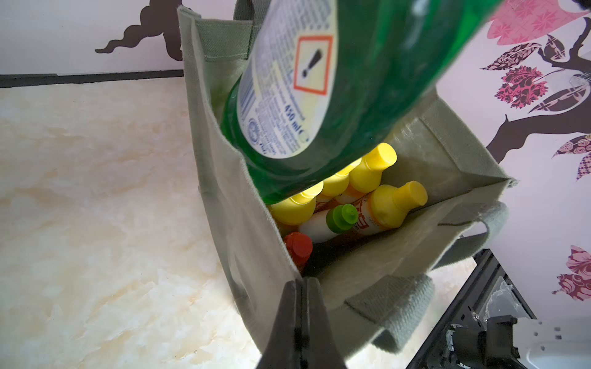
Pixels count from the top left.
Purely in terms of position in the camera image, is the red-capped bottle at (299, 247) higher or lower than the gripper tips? Higher
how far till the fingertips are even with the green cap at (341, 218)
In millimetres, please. 135 millimetres
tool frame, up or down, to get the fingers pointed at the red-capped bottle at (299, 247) Down
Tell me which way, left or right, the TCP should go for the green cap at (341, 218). Right
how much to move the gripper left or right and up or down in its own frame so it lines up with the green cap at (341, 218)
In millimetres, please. Right 51 millimetres, then down 63 millimetres
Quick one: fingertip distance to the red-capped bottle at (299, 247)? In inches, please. 4.1 inches
